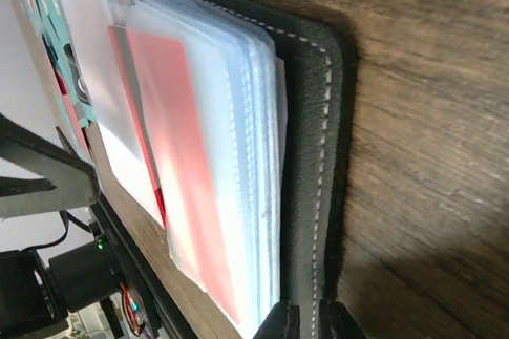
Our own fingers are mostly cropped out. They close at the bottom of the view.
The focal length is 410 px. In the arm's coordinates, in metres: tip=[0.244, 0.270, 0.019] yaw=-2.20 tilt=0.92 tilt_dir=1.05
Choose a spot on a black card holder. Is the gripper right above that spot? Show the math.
Black card holder: pixel (318, 57)
Going straight down, the gripper lands at: (310, 324)
Error right in the image ≈ 0.000 m
Error up in the image ≈ 0.062 m
Image right, in the arm's axes = (cos(yaw), sin(yaw)) = (cos(-2.20), sin(-2.20)) = (-0.589, -0.808)
Image up, in the arm's axes = (-sin(yaw), cos(yaw)) = (0.808, -0.589)
Move = error right × image right + error up × image up = 0.000 × (-0.589, -0.808) + 0.062 × (0.808, -0.589) = (0.050, -0.037) m
Goal = tip + move = (0.244, 0.270) + (0.050, -0.037) = (0.294, 0.233) m
Distance to move = √(0.050² + (-0.037)²) = 0.062 m
Lined up (within 0.02 m)? 0.062 ≥ 0.02, so no
